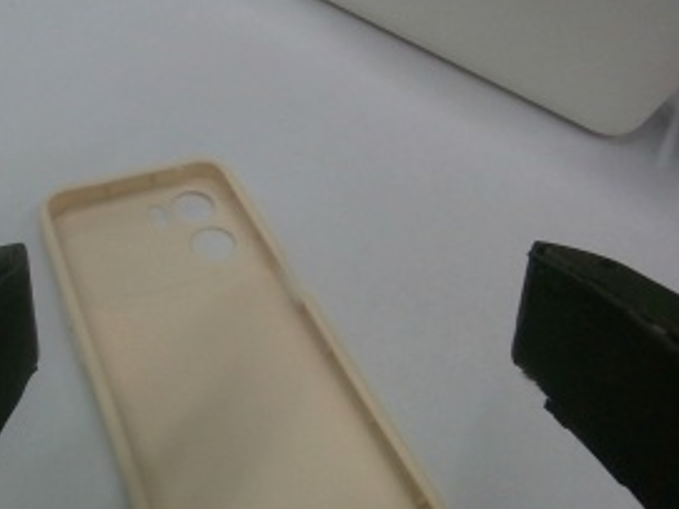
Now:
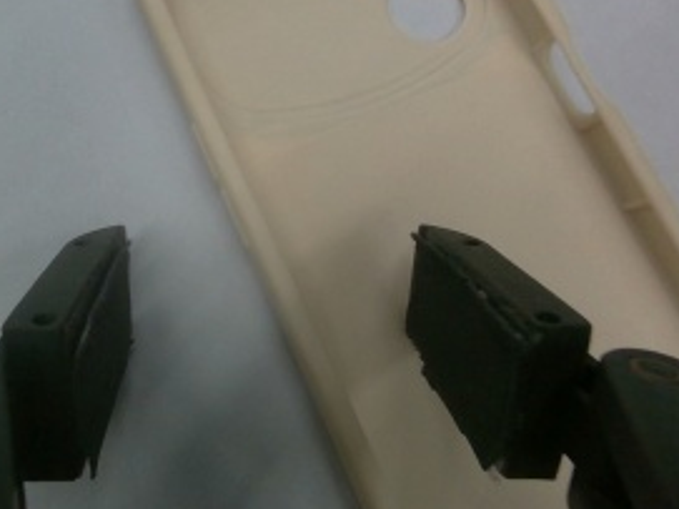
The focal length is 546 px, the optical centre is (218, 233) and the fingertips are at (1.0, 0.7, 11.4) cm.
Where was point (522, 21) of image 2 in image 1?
[268, 252]
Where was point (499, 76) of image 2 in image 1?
[253, 281]
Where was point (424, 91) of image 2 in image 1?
[208, 288]
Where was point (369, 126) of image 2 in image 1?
[173, 306]
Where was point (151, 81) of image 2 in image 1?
[41, 279]
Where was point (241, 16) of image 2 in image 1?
[102, 245]
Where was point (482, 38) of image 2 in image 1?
[244, 261]
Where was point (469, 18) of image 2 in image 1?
[238, 250]
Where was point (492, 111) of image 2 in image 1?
[246, 299]
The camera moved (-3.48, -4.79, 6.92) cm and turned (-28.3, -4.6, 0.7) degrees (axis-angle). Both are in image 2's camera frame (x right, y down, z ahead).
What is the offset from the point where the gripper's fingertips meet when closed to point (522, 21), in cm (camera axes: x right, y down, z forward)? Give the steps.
Match in image 1: (268, 252)
Lens distortion: small
Corrected for the turn = (268, 252) rotated by (28.3, 4.6, -0.7) degrees = (320, -40)
Shift in x = 320 - 522 = -202 px
Pixels from centre = 320 - 218 = 102 px
Depth = (focal length × move right - pixels from centre × move ahead) / shift = (546 × (-3.48) - 102 × 6.92) / (-202) = (-1900.08 - 705.84) / (-202) = -2605.92 / (-202) = 12.9 cm
Right of the camera = (x - centre x) × depth / focal length = (522 - 218) × 12.9 / 546 = 7.2 cm
Down from the camera = (y - centre y) × depth / focal length = (21 - 233) × 12.9 / 546 = -5.0 cm
From the fingertips = (right, down, depth) - fingertips = (7.2, -5.0, 12.9) - (1.0, 0.7, 11.4) = (6.2, -5.7, 1.5) cm
Is that point where the fingertips would close? no
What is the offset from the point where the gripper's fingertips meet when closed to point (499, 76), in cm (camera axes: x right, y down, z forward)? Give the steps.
Match in image 1: (253, 281)
Lens distortion: small
Corrected for the turn = (253, 281) rotated by (28.3, 4.6, -0.7) degrees = (302, -4)
Shift in x = 302 - 499 = -197 px
Pixels from centre = 302 - 218 = 84 px
Depth = (focal length × move right - pixels from centre × move ahead) / shift = (546 × (-3.48) - 84 × 6.92) / (-197) = (-1900.08 - 581.28) / (-197) = -2481.36 / (-197) = 12.6 cm
Right of the camera = (x - centre x) × depth / focal length = (499 - 218) × 12.6 / 546 = 6.5 cm
Down from the camera = (y - centre y) × depth / focal length = (76 - 233) × 12.6 / 546 = -3.6 cm
From the fingertips = (right, down, depth) - fingertips = (6.5, -3.6, 12.6) - (1.0, 0.7, 11.4) = (5.5, -4.3, 1.2) cm
Is that point where the fingertips would close? no
